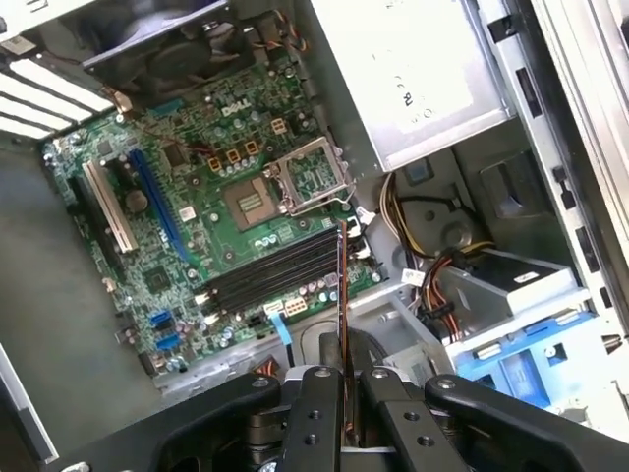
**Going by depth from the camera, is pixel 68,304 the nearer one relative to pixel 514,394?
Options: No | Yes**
No

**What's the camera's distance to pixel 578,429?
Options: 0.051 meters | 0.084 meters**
0.084 meters

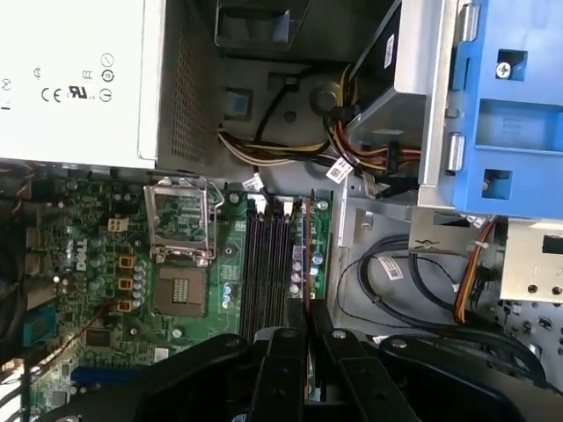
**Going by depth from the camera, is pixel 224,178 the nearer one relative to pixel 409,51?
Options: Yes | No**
No

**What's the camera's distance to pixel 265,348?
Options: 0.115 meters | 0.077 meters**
0.115 meters

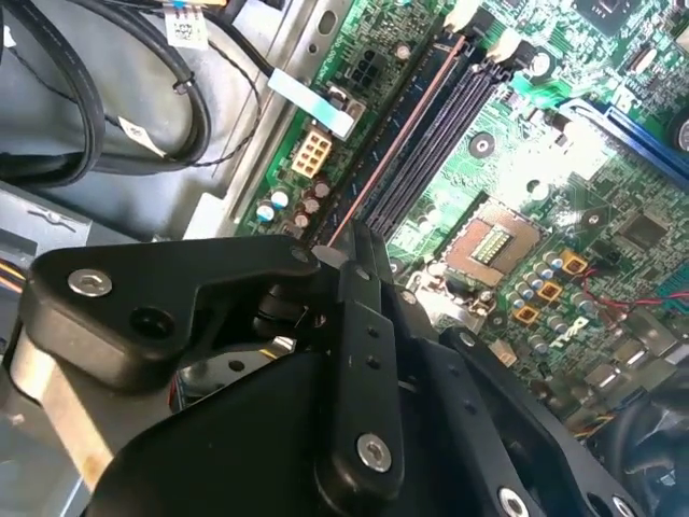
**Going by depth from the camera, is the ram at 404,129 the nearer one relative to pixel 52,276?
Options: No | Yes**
No

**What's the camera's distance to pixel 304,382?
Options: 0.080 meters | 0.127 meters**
0.080 meters

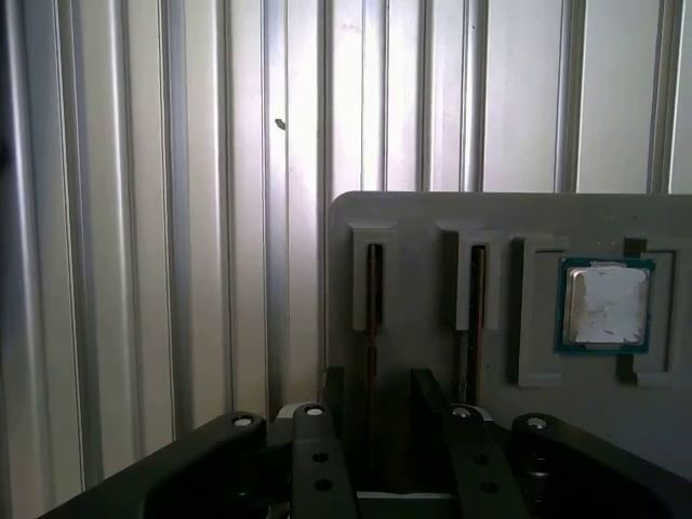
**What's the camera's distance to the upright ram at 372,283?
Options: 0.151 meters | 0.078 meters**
0.151 meters

